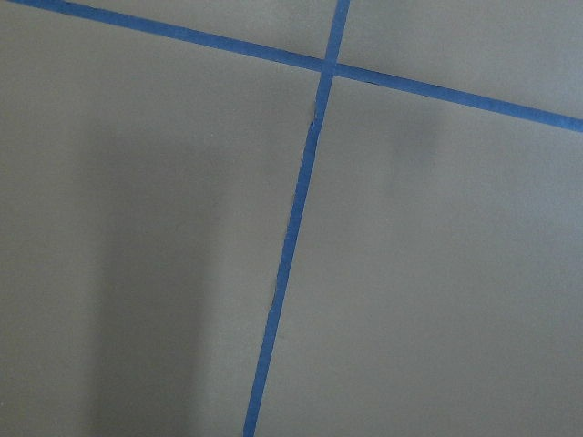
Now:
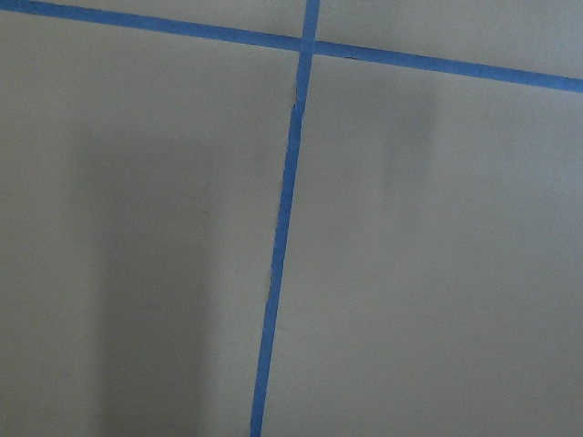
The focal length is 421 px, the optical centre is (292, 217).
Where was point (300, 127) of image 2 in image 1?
[315, 143]
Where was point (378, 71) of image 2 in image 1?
[394, 97]
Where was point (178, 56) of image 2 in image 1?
[205, 67]
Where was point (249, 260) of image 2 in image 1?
[255, 268]
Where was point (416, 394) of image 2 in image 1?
[407, 411]
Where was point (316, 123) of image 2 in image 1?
[331, 141]
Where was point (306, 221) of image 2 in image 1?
[314, 235]
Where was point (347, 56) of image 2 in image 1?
[366, 80]
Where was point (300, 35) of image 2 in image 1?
[322, 56]
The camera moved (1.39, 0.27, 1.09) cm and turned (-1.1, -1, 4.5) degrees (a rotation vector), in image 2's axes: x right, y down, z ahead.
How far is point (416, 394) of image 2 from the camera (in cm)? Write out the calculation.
Match in image 1: (407, 411)
Lens distortion: small
Corrected for the turn = (407, 411) rotated by (1.1, 1, -4.5) degrees = (428, 392)
Disparity in x = 428 − 416 = 12 px
Pixels from centre = 428 − 292 = 136 px
Depth = (focal length × move right − pixels from centre × move ahead) ÷ disparity = (421 × 1.39 − 136 × 1.09) ÷ 12 = (585.19 − 148.24) ÷ 12 = 436.95 ÷ 12 = 36.4 cm
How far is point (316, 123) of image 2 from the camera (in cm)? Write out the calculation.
Match in image 1: (331, 141)
Lens distortion: small
Corrected for the turn = (331, 141) rotated by (1.1, 1, -4.5) degrees = (332, 129)
Disparity in x = 332 − 316 = 16 px
Pixels from centre = 332 − 292 = 40 px
Depth = (focal length × move right − pixels from centre × move ahead) ÷ disparity = (421 × 1.39 − 40 × 1.09) ÷ 16 = (585.19 − 43.6) ÷ 16 = 541.59 ÷ 16 = 33.8 cm
